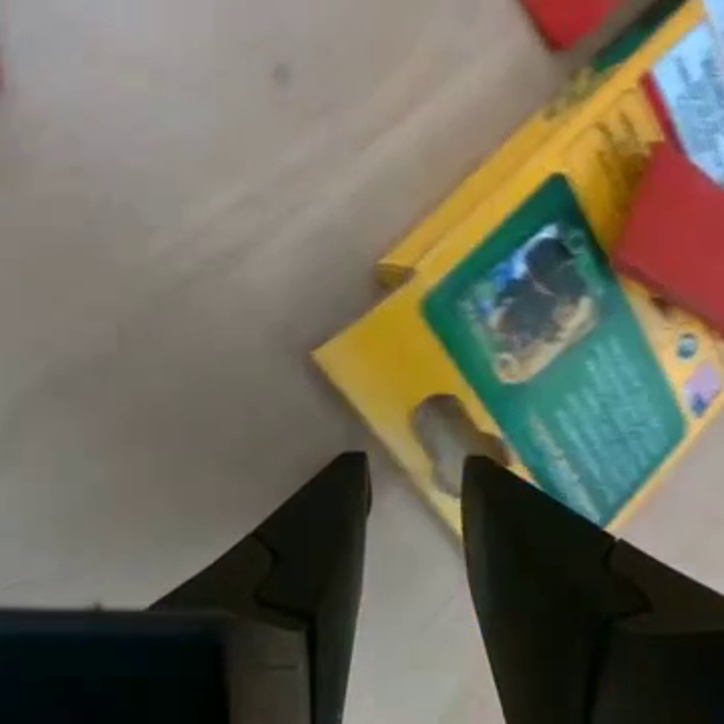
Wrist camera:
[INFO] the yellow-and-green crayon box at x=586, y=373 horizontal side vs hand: Right.
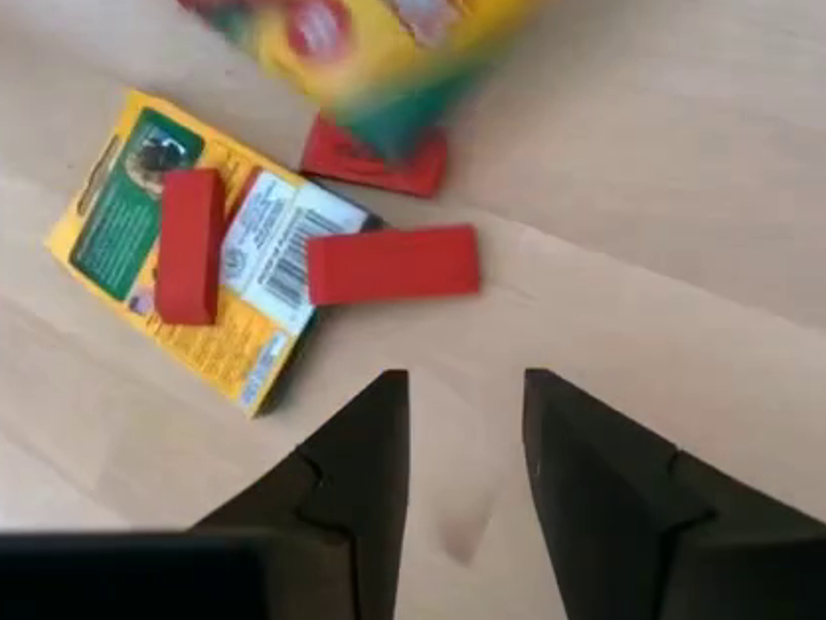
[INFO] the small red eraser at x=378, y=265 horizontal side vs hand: Left.
